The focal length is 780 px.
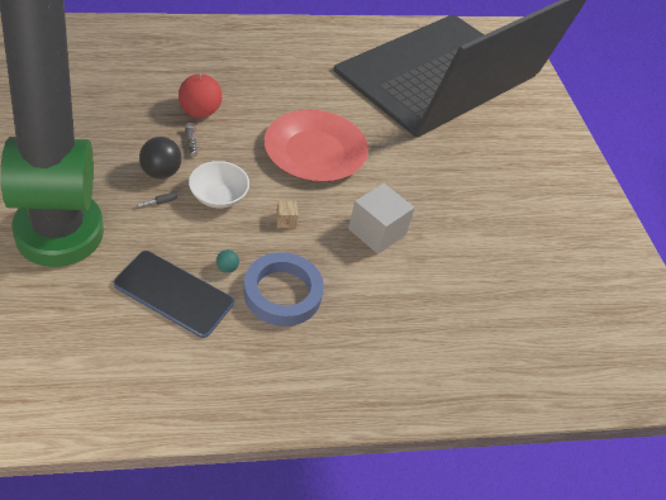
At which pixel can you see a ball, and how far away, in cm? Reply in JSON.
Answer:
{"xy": [227, 261], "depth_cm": 109.7}

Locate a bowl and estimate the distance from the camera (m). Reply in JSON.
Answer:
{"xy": [219, 184], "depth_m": 1.226}

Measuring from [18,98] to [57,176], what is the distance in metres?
0.113

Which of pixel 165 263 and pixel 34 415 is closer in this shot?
pixel 34 415

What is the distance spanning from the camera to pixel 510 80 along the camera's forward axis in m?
1.452

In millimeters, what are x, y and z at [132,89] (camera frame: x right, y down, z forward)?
(-354, -284, 1349)

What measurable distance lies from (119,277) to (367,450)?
40.6 cm

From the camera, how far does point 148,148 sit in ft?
3.853

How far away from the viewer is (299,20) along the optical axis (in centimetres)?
155.0

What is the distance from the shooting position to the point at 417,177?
1303 millimetres

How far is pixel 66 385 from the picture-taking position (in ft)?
3.187

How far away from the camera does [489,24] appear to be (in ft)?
5.341

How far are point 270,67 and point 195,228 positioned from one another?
422 mm

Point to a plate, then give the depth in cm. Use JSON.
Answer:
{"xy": [315, 144], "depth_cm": 131.5}

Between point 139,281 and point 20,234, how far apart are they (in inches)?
7.10

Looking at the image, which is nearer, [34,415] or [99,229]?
[34,415]

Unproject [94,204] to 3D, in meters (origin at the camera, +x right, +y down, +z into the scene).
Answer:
(-0.349, -0.066, 1.121)

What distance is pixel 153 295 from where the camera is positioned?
3.502 feet

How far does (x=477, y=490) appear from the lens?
1.935 m
